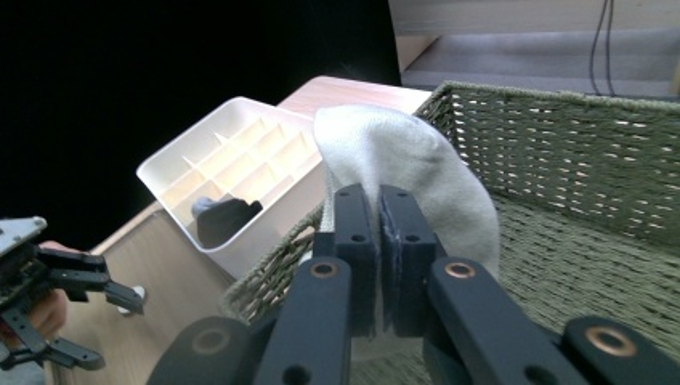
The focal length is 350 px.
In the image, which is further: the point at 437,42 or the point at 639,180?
the point at 437,42

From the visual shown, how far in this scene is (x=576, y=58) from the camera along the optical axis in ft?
4.833

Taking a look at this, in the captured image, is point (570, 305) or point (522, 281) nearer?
point (570, 305)

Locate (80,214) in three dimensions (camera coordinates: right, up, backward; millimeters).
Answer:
(-831, -74, -1112)

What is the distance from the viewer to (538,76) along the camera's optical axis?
1496 mm

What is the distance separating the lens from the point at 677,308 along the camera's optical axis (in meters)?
0.229

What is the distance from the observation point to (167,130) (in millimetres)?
1226

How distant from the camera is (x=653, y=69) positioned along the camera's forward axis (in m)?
1.266

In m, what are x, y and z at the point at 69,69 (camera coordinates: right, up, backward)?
(-0.774, 0.349, -0.992)

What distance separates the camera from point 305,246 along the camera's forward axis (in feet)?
0.825

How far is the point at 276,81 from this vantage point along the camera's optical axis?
1495 millimetres

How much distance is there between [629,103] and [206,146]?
1.731 ft

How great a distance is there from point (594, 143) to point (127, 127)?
1256 millimetres

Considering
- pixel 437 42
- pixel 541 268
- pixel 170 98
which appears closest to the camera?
pixel 541 268

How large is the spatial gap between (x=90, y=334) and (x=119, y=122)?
902mm

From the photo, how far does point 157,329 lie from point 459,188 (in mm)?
381

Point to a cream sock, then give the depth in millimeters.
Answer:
[401,161], 125 millimeters

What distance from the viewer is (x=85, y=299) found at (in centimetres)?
35.6
